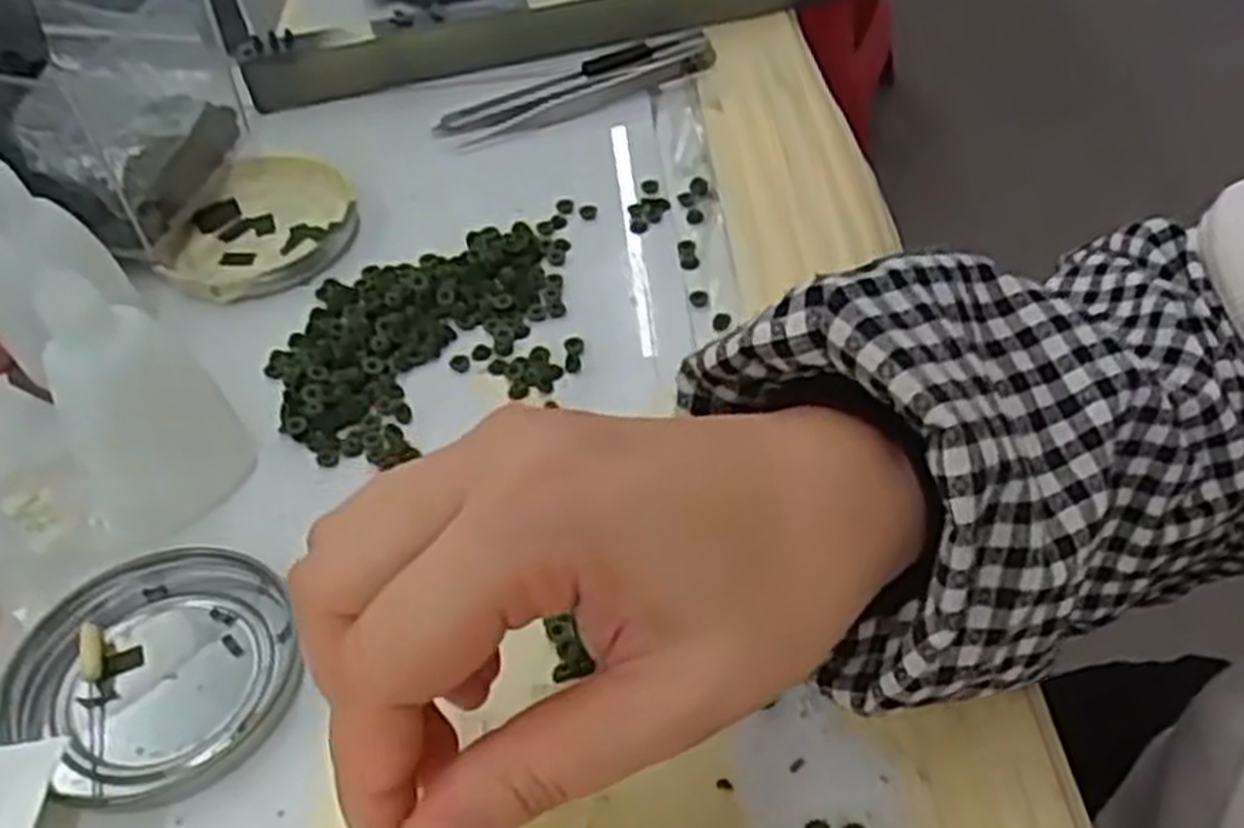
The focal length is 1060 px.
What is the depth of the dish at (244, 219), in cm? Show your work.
Edges: (169, 234), (356, 233)
Real size ≈ 7.4 cm
Apparent size = √((356 − 169)² + (234 − 233)²) = 187 px
Depth = focal length × real size ÷ apparent size = 1060 × 7.4 ÷ 187 = 41.9 cm
